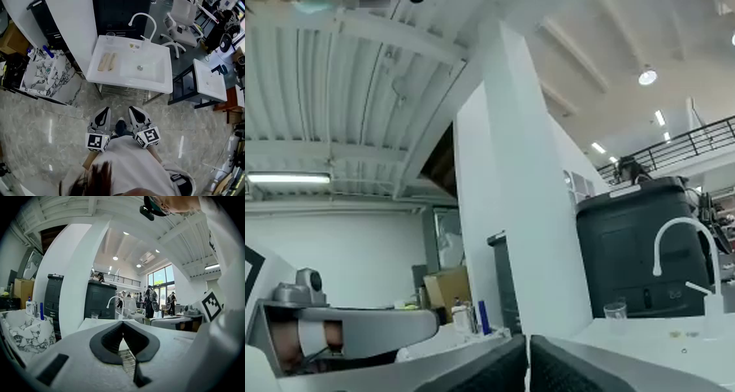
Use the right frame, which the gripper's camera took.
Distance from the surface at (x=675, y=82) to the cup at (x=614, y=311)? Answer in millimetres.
6467
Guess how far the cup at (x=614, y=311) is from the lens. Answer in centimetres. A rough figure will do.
49
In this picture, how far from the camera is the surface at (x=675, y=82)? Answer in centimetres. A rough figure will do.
362
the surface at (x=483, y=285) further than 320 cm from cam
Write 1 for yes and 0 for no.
0
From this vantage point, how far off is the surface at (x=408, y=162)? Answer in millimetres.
2770
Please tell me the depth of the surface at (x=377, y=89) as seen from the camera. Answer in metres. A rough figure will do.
1.88
